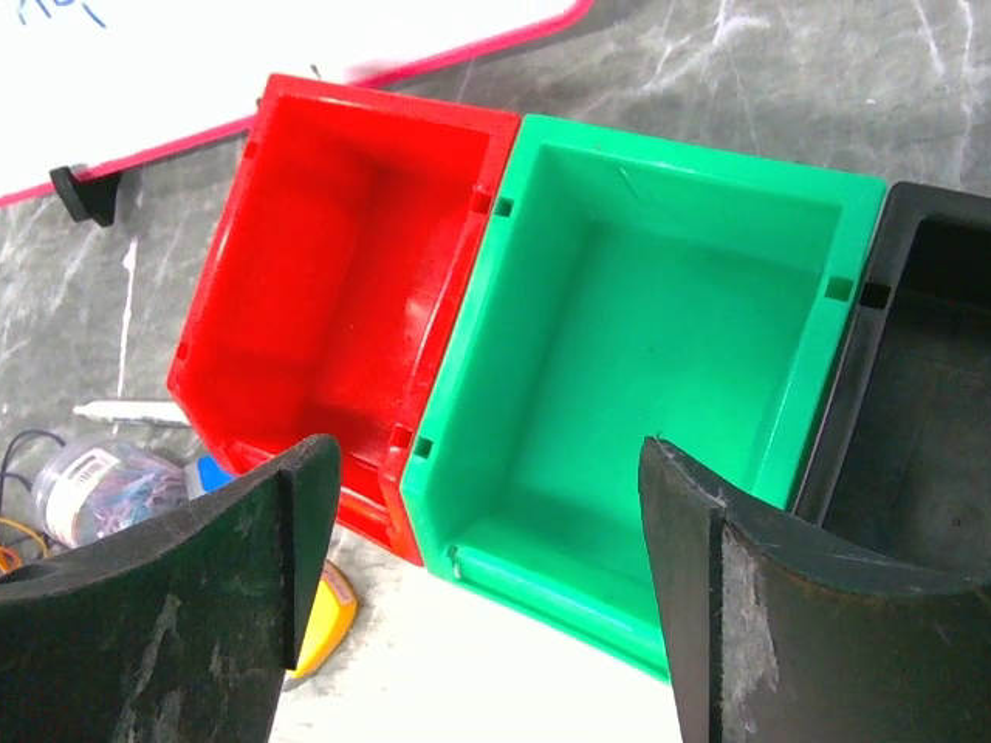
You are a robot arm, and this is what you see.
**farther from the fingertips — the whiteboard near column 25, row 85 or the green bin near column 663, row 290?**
the whiteboard

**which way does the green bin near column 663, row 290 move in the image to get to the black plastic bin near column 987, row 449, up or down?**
down

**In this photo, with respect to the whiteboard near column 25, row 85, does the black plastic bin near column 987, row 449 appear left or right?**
right

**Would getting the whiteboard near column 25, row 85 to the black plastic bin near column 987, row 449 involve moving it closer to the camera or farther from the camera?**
closer

